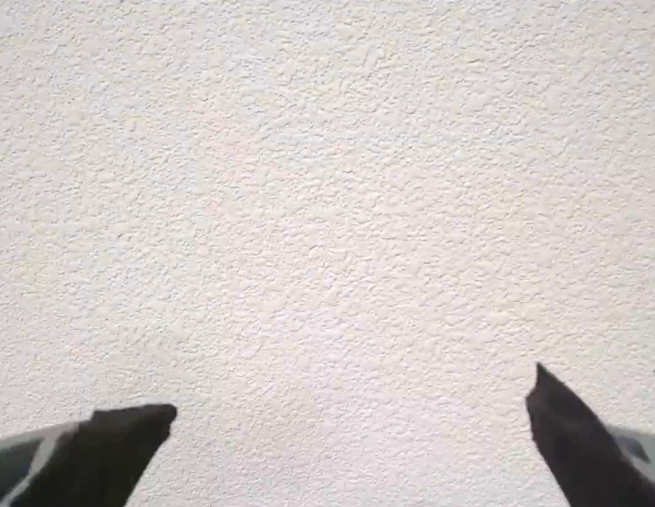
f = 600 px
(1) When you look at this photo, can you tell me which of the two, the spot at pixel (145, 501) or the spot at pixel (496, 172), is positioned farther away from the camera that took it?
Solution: The spot at pixel (145, 501)
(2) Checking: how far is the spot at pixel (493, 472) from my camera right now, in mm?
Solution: 323 mm
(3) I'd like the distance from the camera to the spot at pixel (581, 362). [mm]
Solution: 308 mm
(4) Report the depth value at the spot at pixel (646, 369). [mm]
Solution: 304 mm
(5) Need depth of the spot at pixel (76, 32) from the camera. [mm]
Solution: 307 mm
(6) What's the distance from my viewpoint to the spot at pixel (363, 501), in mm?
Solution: 335 mm
